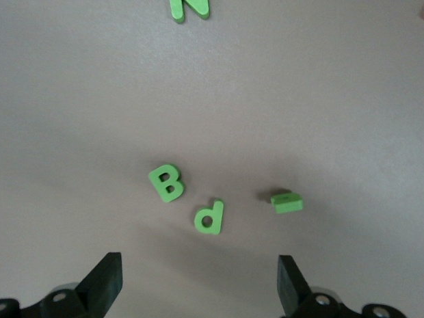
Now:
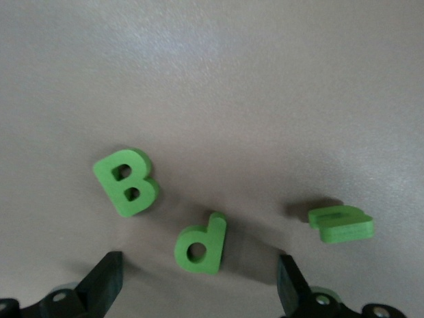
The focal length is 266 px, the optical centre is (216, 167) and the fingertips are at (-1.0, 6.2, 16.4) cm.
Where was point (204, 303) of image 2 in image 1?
[211, 252]
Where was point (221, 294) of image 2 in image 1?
[221, 246]
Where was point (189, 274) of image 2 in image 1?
[203, 234]
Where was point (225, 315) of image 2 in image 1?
[224, 259]
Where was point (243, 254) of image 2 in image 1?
[233, 222]
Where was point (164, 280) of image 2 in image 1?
[188, 239]
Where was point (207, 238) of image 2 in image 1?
[213, 213]
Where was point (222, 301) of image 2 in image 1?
[222, 251]
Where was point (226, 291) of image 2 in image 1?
[224, 244]
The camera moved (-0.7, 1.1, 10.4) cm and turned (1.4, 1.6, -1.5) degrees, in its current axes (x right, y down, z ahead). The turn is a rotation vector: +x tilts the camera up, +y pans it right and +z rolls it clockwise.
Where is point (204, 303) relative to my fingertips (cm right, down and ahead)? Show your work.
In image 1: (211, 252)
Lens distortion: small
With the camera's turn undone = (211, 252) rotated by (-1.4, -1.6, 1.5) degrees = (201, 259)
Parallax in y = 259 - 303 = -44 px
Pixels from centre = 259 - 167 = 92 px
Depth = (focal length * move down - pixels from centre * move ahead) / parallax = (266 * 1.1 - 92 * 10.4) / (-44) = (292.6 - 956.8) / (-44) = -664.2 / (-44) = 15.1 cm
Right of the camera = (x - centre x) * depth / focal length = (204 - 216) * 15.1 / 266 = -0.7 cm
Down from the camera = (y - centre y) * depth / focal length = (303 - 167) * 15.1 / 266 = 7.7 cm
Offset = (right, down, depth) - fingertips = (-0.7, 7.7, 15.1) - (-1.0, 6.2, 16.4) = (0.3, 1.5, -1.3) cm
Would the fingertips close on that exact spot? maybe
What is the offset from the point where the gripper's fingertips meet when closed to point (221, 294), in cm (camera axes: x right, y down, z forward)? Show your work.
In image 1: (221, 246)
Lens distortion: small
With the camera's turn undone = (221, 246) rotated by (-1.4, -1.6, 1.5) degrees = (211, 253)
Parallax in y = 253 - 294 = -41 px
Pixels from centre = 253 - 167 = 86 px
Depth = (focal length * move down - pixels from centre * move ahead) / parallax = (266 * 1.1 - 86 * 10.4) / (-41) = (292.6 - 894.4) / (-41) = -601.8 / (-41) = 14.7 cm
Right of the camera = (x - centre x) * depth / focal length = (221 - 216) * 14.7 / 266 = 0.3 cm
Down from the camera = (y - centre y) * depth / focal length = (294 - 167) * 14.7 / 266 = 7.0 cm
Offset = (right, down, depth) - fingertips = (0.3, 7.0, 14.7) - (-1.0, 6.2, 16.4) = (1.3, 0.8, -1.7) cm
Would the fingertips close on that exact spot? yes
